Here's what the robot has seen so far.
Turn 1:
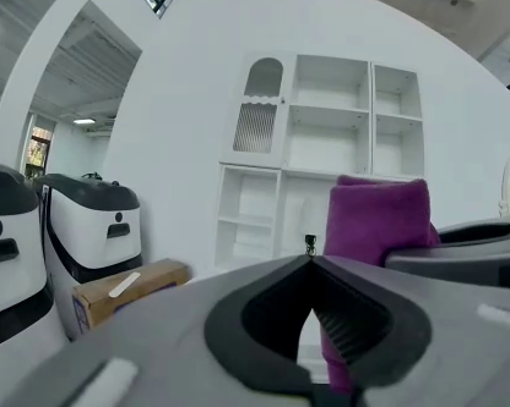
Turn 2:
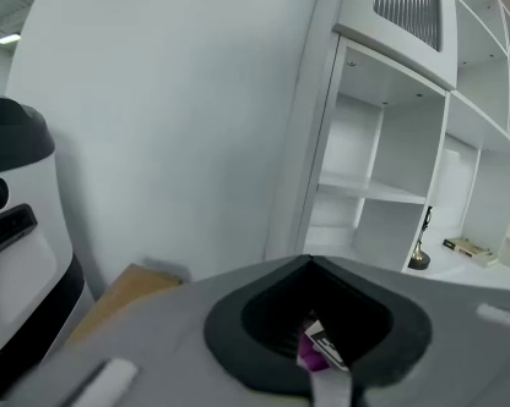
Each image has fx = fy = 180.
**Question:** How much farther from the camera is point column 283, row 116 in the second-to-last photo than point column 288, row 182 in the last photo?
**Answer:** 0.422 meters.

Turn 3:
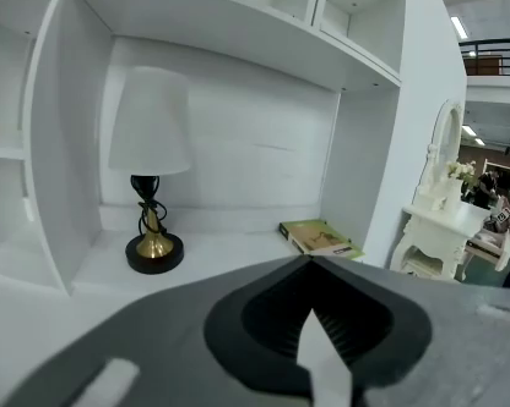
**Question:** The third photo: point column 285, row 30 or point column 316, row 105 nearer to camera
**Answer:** Point column 285, row 30.

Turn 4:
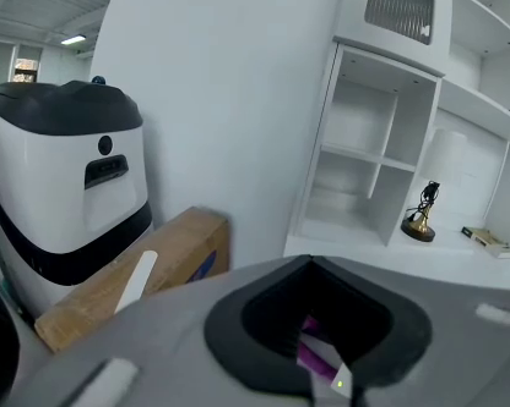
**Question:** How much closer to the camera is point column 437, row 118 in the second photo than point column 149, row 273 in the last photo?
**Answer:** 0.197 meters.

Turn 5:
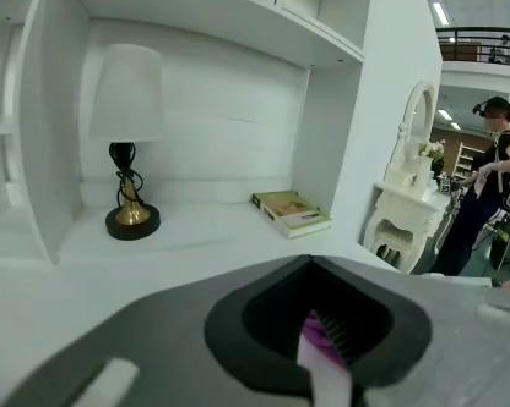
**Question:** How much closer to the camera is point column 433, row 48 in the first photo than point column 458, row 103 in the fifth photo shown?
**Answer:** 1.452 meters.

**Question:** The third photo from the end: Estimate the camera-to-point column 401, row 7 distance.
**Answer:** Around 0.207 meters.

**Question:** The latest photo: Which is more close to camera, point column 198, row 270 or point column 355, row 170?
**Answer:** Point column 198, row 270.

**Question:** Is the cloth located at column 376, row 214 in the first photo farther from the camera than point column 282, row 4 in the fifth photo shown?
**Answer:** No.

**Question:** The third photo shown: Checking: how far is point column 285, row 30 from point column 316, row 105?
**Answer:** Around 0.330 meters.

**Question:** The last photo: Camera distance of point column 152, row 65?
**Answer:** Around 0.282 meters.

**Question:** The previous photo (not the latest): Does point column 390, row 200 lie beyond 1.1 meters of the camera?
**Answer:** No.

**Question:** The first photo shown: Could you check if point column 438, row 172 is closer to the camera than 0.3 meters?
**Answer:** No.

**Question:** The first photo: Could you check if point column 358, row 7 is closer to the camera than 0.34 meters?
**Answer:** No.

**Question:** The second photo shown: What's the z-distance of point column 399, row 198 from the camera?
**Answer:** Around 0.280 meters.

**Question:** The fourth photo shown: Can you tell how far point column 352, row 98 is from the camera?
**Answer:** Around 0.502 meters.

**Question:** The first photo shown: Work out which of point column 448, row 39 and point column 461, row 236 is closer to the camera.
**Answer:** Point column 461, row 236.

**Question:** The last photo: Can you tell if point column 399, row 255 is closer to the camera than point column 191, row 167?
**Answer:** No.

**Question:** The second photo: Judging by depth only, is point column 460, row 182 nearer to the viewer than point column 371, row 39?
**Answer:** No.

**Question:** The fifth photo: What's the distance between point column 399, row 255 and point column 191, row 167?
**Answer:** Around 1.481 meters.

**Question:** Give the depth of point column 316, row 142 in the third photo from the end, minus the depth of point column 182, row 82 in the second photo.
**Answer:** 0.137 meters.

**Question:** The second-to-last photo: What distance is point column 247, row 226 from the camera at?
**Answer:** Around 0.820 meters.

